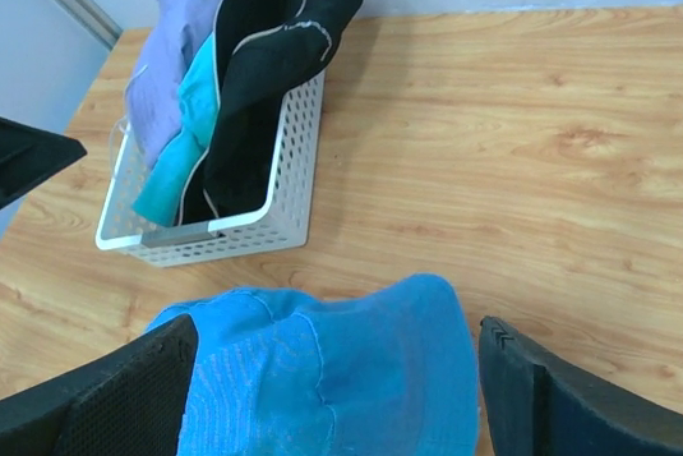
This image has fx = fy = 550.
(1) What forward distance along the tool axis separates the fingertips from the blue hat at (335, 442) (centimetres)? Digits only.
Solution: 1.0
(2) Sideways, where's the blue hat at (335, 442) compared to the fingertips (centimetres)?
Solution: 0.5 to the left
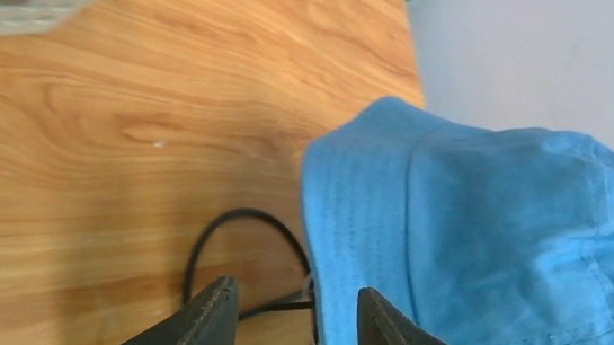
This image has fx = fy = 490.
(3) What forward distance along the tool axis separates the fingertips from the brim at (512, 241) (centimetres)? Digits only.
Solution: 4.3
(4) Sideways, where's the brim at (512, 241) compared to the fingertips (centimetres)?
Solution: 8.6 to the right
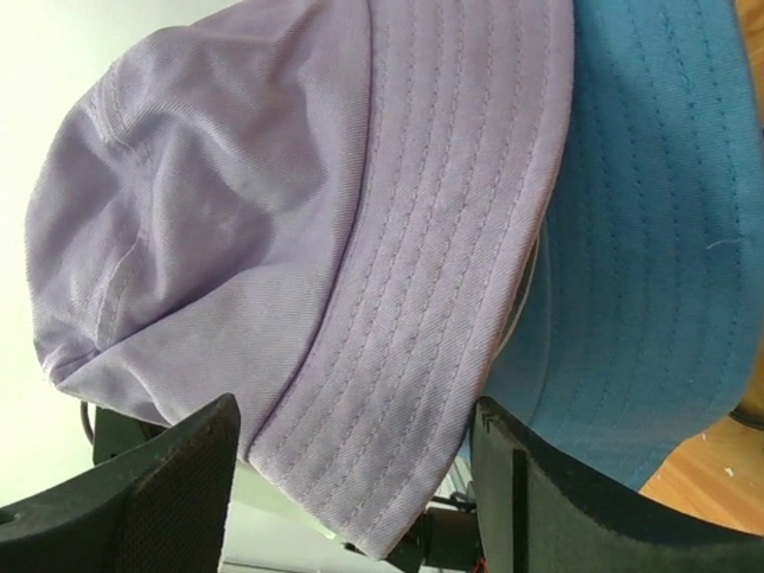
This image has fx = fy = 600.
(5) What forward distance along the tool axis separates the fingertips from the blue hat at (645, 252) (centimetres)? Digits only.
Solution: 2.9
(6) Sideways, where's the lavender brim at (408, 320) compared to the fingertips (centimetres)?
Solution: 1.3 to the right
